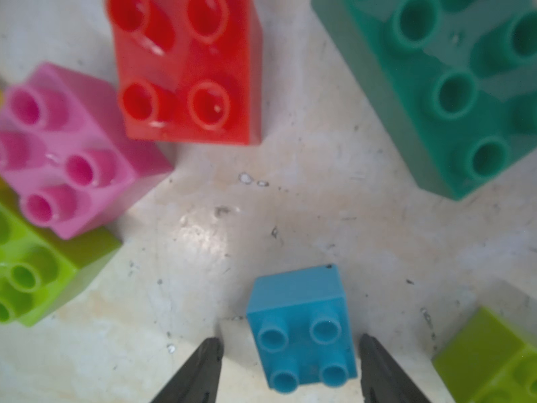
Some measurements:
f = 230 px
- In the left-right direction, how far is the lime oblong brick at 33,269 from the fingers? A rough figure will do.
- Approximately 7 cm to the left.
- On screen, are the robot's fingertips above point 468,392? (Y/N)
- Y.
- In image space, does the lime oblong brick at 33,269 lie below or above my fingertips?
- In the frame, the lime oblong brick at 33,269 is above the fingertips.
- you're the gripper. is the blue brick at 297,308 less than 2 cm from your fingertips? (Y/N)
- N
